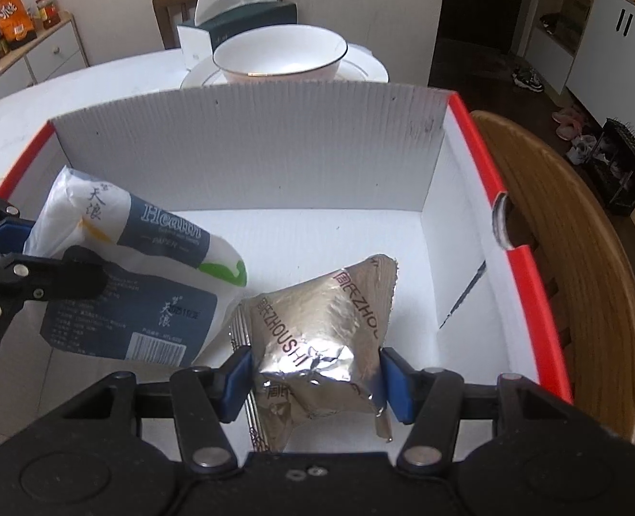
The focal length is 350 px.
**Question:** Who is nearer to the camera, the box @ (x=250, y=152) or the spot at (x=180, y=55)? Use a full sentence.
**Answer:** Of the box @ (x=250, y=152) and the spot at (x=180, y=55), nearest the camera position is the box @ (x=250, y=152).

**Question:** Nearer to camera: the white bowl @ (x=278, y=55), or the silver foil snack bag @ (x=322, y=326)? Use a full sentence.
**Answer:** In the depth comparison of the white bowl @ (x=278, y=55) and the silver foil snack bag @ (x=322, y=326), the closer one is the silver foil snack bag.

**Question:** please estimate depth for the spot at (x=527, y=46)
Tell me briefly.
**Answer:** The depth of the spot at (x=527, y=46) is 208.9 centimetres.

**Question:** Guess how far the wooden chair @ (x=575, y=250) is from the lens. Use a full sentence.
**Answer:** Looking through the camera, the wooden chair @ (x=575, y=250) is about 25.7 centimetres away.

